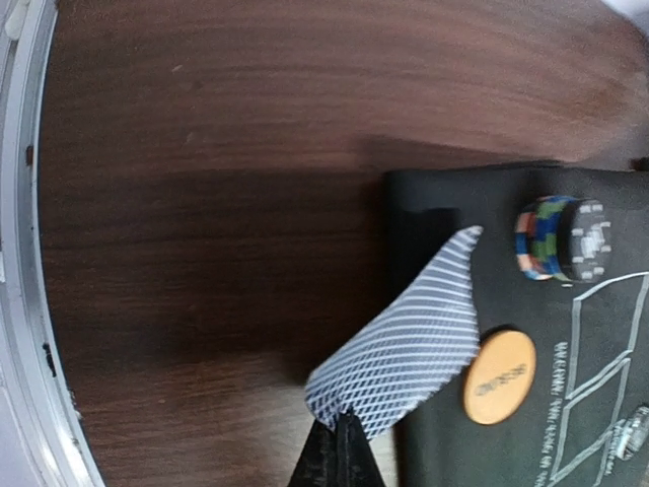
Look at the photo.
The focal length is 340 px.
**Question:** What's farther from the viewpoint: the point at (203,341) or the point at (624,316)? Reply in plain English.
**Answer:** Depth comparison of the point at (203,341) and the point at (624,316): the farther is the point at (624,316).

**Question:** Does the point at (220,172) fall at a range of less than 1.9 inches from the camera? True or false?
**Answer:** False

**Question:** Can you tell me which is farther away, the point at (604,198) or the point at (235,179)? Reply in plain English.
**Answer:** Between the point at (604,198) and the point at (235,179), the object deeper in the scene is the point at (604,198).

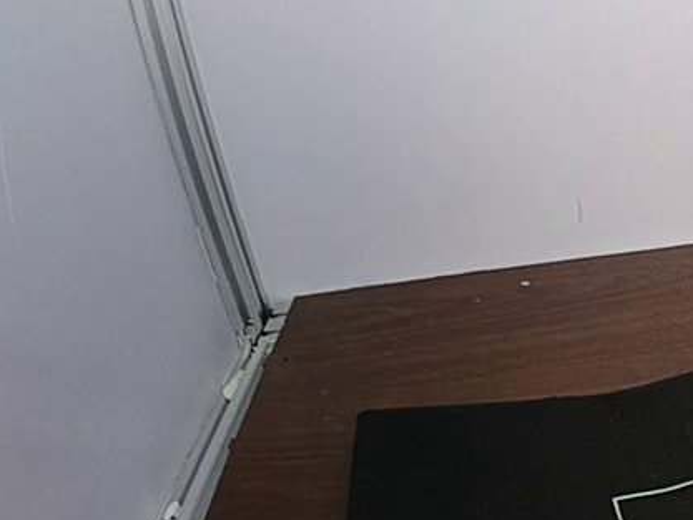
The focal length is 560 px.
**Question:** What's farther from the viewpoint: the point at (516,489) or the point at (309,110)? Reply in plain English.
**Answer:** Depth comparison of the point at (516,489) and the point at (309,110): the farther is the point at (309,110).

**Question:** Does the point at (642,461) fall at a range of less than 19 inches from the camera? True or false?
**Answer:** True

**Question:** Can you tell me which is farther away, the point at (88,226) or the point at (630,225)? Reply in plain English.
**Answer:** Between the point at (88,226) and the point at (630,225), the object deeper in the scene is the point at (630,225).

